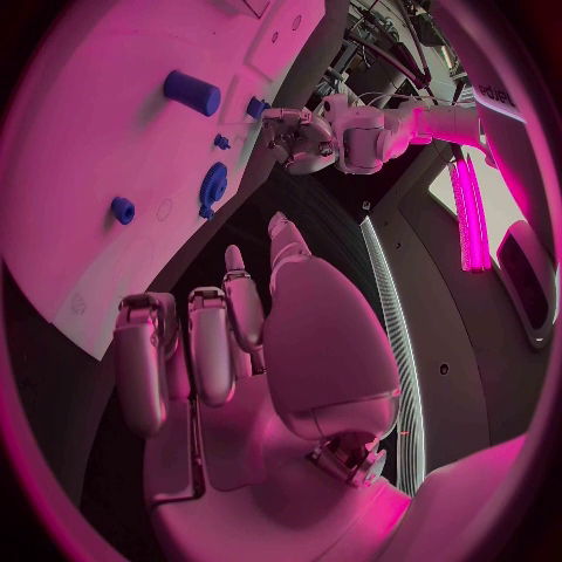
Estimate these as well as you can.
The camera is separated from pixel <212, 121> by 0.14 m.
Pixel <150, 197> lies at roughly 0.11 m from the camera.
The z-distance from the camera to pixel <171, 146> is 0.10 m.
Pixel <168, 201> lies at roughly 0.14 m from the camera.
The estimated depth of pixel <410, 234> from the camera is 1.56 m.
